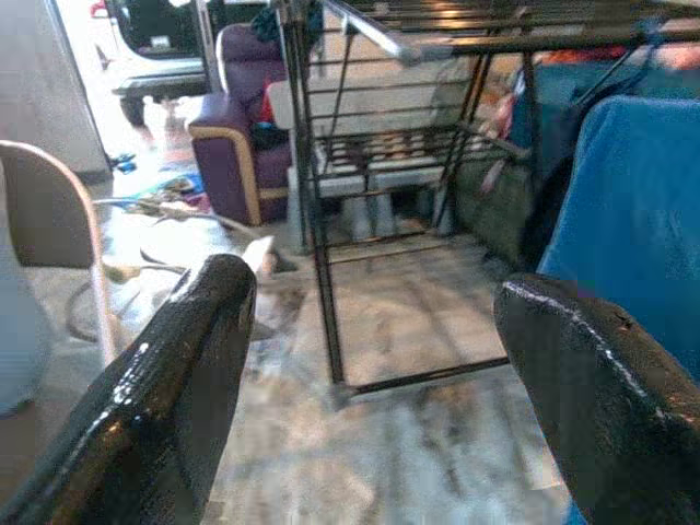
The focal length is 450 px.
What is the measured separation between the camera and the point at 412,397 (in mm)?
1083

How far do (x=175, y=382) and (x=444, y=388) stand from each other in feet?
3.652

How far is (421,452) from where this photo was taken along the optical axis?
3.126 ft

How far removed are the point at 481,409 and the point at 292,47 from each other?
36.28 inches

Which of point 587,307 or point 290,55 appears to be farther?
point 290,55

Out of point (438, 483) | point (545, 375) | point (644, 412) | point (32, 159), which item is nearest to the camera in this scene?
point (644, 412)

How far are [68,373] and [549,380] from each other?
76.8 centimetres

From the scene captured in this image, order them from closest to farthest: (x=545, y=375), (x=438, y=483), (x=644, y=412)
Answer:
(x=644, y=412) < (x=545, y=375) < (x=438, y=483)

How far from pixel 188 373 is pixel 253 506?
0.939m

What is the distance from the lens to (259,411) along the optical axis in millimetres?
1057

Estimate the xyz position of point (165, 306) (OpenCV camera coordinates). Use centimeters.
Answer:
(-3.2, 0.8, 7.6)

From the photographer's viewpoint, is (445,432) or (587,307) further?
(445,432)

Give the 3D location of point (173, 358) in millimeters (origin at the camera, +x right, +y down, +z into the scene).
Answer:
(-26, 14, 64)

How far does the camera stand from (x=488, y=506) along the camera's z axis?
0.849m

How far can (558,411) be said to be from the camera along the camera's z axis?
0.261ft

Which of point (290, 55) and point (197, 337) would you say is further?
point (290, 55)

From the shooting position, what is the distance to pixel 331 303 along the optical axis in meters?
1.004

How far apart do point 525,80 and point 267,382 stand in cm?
98.0

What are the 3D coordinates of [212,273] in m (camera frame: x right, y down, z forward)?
(-0.028, 0.002, 0.087)

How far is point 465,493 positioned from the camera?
0.873 m

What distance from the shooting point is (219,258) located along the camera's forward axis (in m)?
0.097

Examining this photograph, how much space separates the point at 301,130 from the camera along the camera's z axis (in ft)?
3.180
